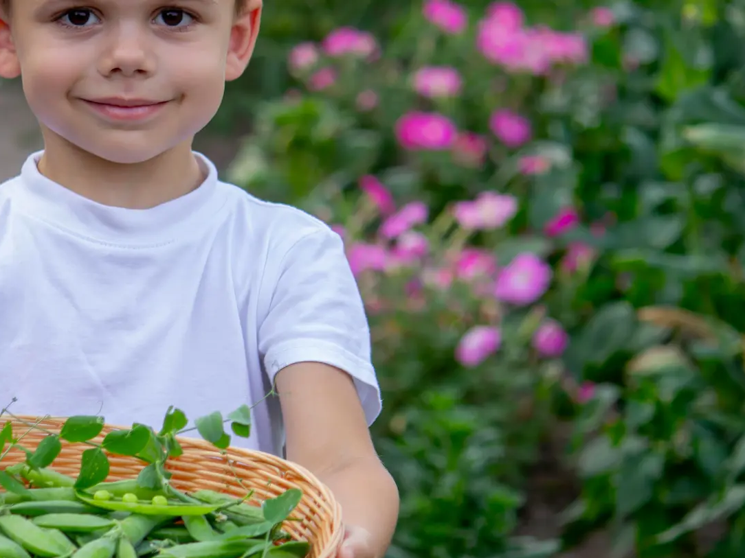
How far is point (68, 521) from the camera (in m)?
1.52
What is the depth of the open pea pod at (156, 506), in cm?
153.0
